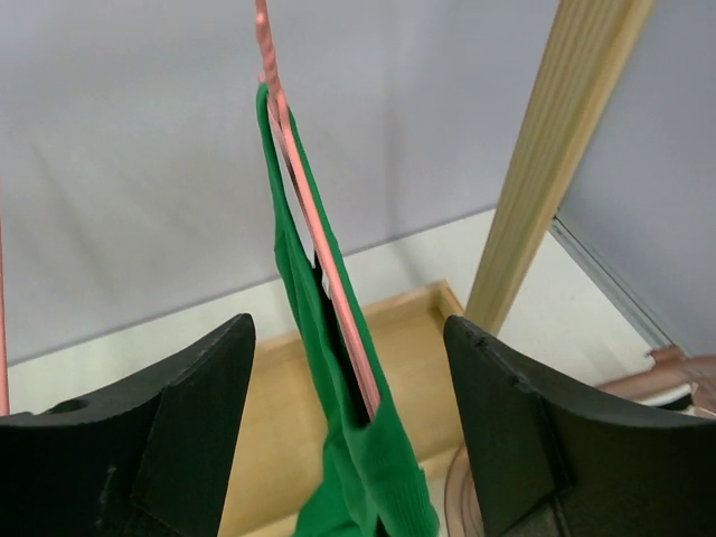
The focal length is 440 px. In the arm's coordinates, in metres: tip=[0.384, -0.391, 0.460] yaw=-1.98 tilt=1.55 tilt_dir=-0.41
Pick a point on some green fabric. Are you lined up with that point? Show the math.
Green fabric: pixel (374, 478)
Going straight down, the gripper lands at: (356, 362)
Offset right in the image ~ 0.006 m
Offset up in the image ~ -0.036 m
Image right, in the arm's axes = (cos(yaw), sin(yaw)) = (cos(-1.98), sin(-1.98)) = (-0.398, -0.917)
Image up, in the arm's axes = (-sin(yaw), cos(yaw)) = (0.917, -0.398)
Move = offset right * image right + offset up * image up = 0.006 * (-0.398, -0.917) + (-0.036) * (0.917, -0.398) = (-0.035, 0.009) m
Goal = tip + move = (0.384, -0.391) + (-0.035, 0.009) = (0.349, -0.382) m
Distance to move = sqrt((-0.035)**2 + 0.009**2) = 0.036 m
Lined up (within 0.02 m)? 0.036 >= 0.02, so no
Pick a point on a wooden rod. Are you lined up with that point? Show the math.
Wooden rod: pixel (593, 36)
Going straight down, the gripper lands at: (356, 362)
Offset right in the image ~ 0.122 m
Offset up in the image ~ 0.155 m
Image right, in the arm's axes = (cos(yaw), sin(yaw)) = (cos(-1.98), sin(-1.98)) = (-0.398, -0.917)
Image up, in the arm's axes = (-sin(yaw), cos(yaw)) = (0.917, -0.398)
Move = offset right * image right + offset up * image up = 0.122 * (-0.398, -0.917) + 0.155 * (0.917, -0.398) = (0.094, -0.174) m
Goal = tip + move = (0.384, -0.391) + (0.094, -0.174) = (0.478, -0.565) m
Distance to move = sqrt(0.094**2 + (-0.174)**2) = 0.198 m
Lined up (within 0.02 m)? 0.198 >= 0.02, so no
